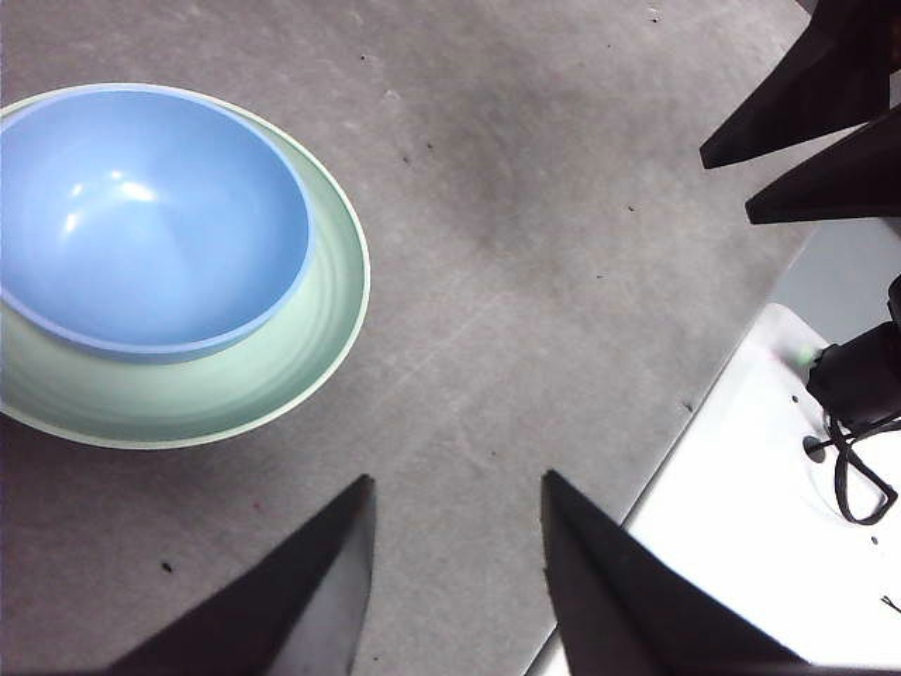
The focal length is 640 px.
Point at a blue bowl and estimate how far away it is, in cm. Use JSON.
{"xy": [158, 221], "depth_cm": 31.9}
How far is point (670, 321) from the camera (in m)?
0.456
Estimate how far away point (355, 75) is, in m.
0.435
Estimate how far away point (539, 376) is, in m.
0.390
